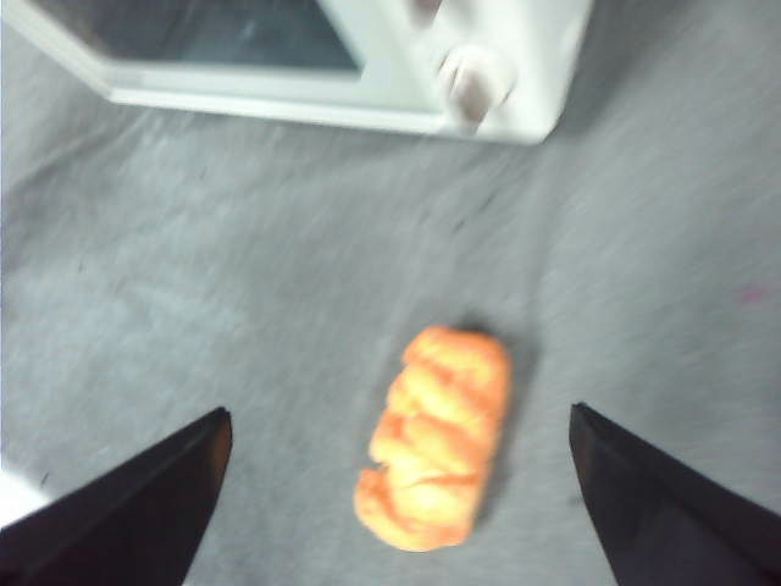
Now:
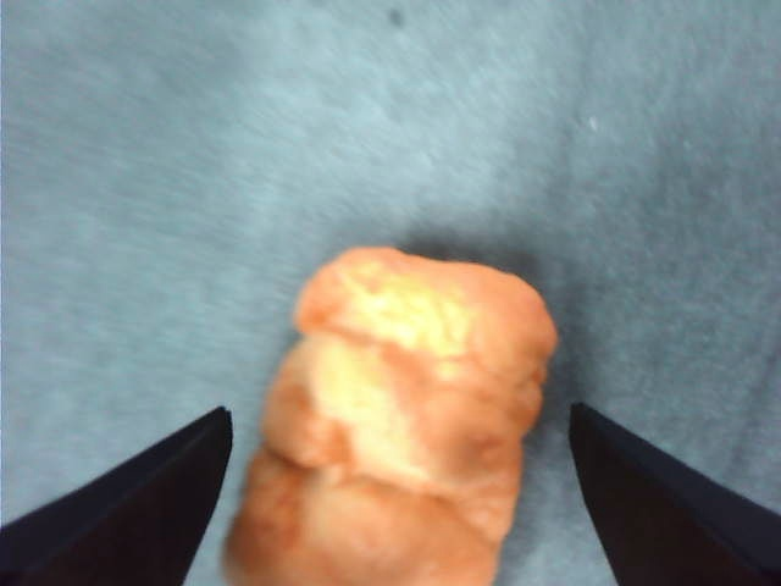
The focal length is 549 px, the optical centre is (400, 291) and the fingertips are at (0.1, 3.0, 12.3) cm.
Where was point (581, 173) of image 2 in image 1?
[543, 298]
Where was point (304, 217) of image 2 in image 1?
[413, 315]
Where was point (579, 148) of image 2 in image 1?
[542, 286]
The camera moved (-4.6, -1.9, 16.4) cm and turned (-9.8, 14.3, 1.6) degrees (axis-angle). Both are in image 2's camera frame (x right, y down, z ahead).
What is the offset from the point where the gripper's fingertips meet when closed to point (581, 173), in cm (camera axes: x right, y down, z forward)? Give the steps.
Match in image 1: (543, 298)
Lens distortion: small
Corrected for the turn = (543, 298) rotated by (9.8, -14.3, -1.6) degrees = (402, 202)
Shift in x = 402 - 581 = -179 px
Pixels from centre = 402 - 400 = 2 px
Depth = (focal length * move right - pixels from centre * move ahead) / shift = (549 * (-4.6) - 2 * 16.4) / (-179) = (-2525.4 - 32.8) / (-179) = -2558.2 / (-179) = 14.3 cm
Right of the camera = (x - centre x) * depth / focal length = (581 - 400) * 14.3 / 549 = 4.7 cm
Down from the camera = (y - centre y) * depth / focal length = (173 - 291) * 14.3 / 549 = -3.1 cm
From the fingertips = (right, down, depth) - fingertips = (4.7, -3.1, 14.3) - (0.1, 3.0, 12.3) = (4.6, -6.1, 2.0) cm
Between the fingers? no
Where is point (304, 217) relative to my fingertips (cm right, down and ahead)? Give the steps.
Match in image 1: (413, 315)
Lens distortion: small, but the point shifts too little to triangulate reliably
Depth: about 15.0 cm
Right of the camera = (x - centre x) * depth / focal length = (304 - 400) * 15.0 / 549 = -2.6 cm
Down from the camera = (y - centre y) * depth / focal length = (217 - 291) * 15.0 / 549 = -2.0 cm
From the fingertips = (right, down, depth) - fingertips = (-2.6, -2.0, 15.0) - (0.1, 3.0, 12.3) = (-2.7, -5.0, 2.7) cm
Between the fingers? no
